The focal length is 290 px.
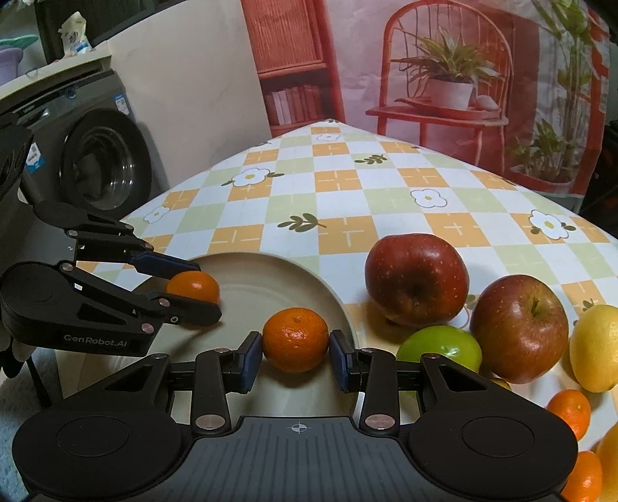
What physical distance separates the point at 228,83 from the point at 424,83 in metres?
0.703

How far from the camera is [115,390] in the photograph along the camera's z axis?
67 mm

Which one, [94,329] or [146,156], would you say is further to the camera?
[146,156]

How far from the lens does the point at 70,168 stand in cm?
67.0

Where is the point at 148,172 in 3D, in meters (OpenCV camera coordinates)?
(-0.616, -0.409, 1.043)

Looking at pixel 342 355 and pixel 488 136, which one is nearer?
pixel 342 355

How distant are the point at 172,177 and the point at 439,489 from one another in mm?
1395

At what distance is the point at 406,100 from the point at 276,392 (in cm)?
79.4

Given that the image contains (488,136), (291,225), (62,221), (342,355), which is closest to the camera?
(342,355)

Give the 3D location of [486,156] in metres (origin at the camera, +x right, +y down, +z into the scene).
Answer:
(0.601, -0.360, 0.712)

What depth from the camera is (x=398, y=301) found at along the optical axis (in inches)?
6.38

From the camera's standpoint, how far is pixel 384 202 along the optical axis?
0.297 m

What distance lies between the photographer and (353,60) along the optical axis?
0.589 metres

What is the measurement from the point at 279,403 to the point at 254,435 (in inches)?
4.40

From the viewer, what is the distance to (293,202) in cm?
32.2

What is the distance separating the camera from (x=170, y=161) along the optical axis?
3.769 feet

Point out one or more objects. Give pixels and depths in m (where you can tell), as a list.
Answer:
- lemon (595,348)
- dimpled tangerine (296,339): 0.136 m

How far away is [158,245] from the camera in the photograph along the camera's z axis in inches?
12.03
